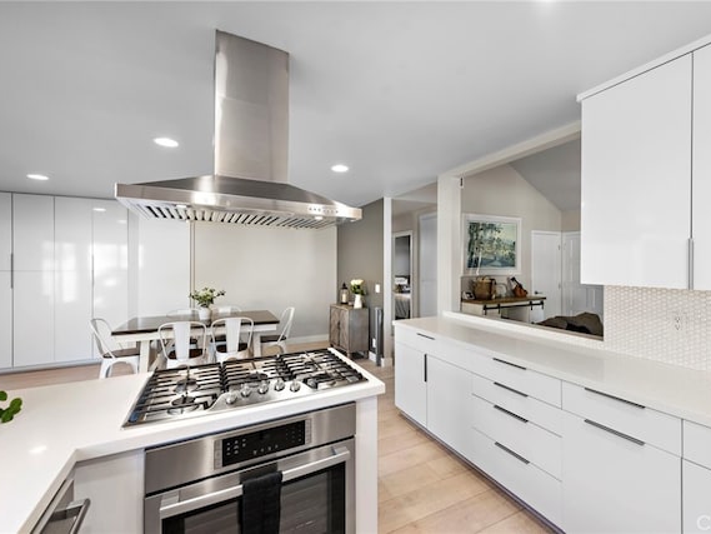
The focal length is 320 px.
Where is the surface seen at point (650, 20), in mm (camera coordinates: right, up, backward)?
(1149, 957, -1195)

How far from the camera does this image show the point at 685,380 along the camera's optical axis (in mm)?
1388

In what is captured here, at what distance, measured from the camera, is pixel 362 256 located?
5.07 meters

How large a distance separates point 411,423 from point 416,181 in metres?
2.51

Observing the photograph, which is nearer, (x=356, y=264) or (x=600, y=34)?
(x=600, y=34)

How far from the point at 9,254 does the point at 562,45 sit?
20.0 ft

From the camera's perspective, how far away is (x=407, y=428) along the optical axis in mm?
2772

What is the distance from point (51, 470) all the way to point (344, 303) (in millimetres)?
4504

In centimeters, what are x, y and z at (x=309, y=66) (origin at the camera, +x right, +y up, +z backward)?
(-22, 97, -155)

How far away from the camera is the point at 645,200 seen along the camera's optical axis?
1481 millimetres

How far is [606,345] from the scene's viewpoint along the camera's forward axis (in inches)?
75.0

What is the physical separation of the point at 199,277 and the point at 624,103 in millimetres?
5309

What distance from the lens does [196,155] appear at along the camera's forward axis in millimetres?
2852

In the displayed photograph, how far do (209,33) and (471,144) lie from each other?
1898 mm

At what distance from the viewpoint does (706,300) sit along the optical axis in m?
1.51

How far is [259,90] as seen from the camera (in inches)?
57.4

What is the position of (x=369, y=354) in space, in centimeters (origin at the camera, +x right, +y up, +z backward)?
(22, -133, -481)

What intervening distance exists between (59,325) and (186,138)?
380 centimetres

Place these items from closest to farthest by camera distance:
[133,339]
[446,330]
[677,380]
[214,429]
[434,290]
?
[214,429]
[677,380]
[446,330]
[133,339]
[434,290]

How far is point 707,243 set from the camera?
128cm

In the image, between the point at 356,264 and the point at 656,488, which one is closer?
the point at 656,488

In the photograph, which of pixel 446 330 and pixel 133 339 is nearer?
pixel 446 330

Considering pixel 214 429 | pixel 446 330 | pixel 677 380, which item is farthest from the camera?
pixel 446 330
